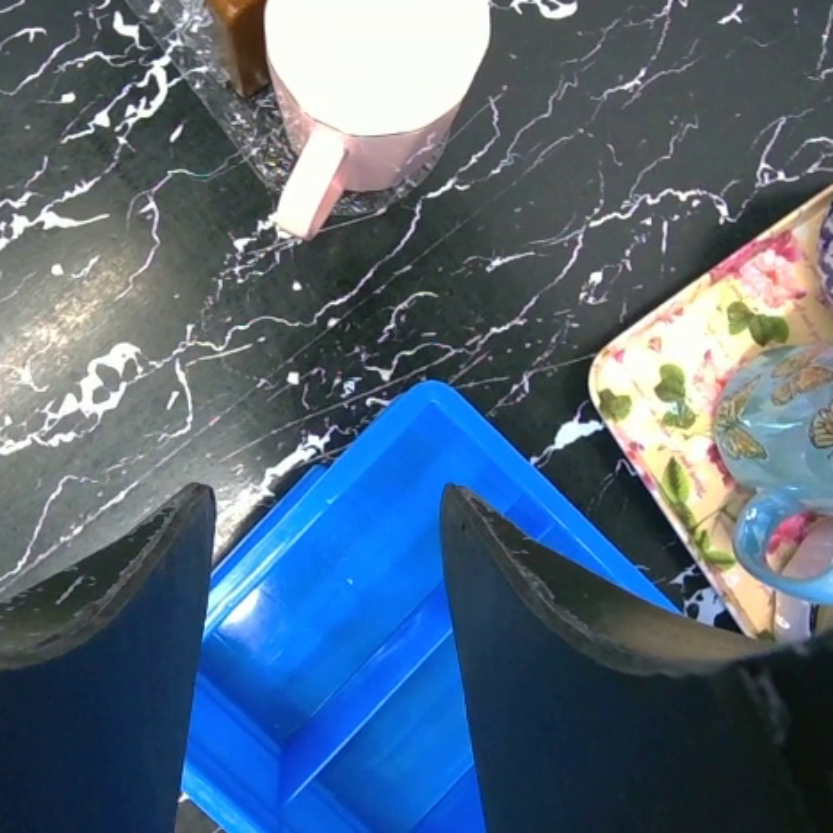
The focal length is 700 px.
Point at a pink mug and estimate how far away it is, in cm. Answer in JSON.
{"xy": [372, 59], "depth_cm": 25.5}
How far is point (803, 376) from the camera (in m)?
0.311
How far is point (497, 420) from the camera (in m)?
0.378
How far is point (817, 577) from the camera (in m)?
0.287
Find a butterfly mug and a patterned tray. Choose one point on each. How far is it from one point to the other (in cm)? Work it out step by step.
Butterfly mug: pixel (807, 417), depth ≈ 29.9 cm
Patterned tray: pixel (657, 380), depth ≈ 37.8 cm
Difference across the image ≈ 3.6 cm
Depth difference = 37.8 - 29.9 = 7.9 cm
Distance = √(difference across the image² + depth difference²) = √(3.6² + 7.9²) = 8.7 cm
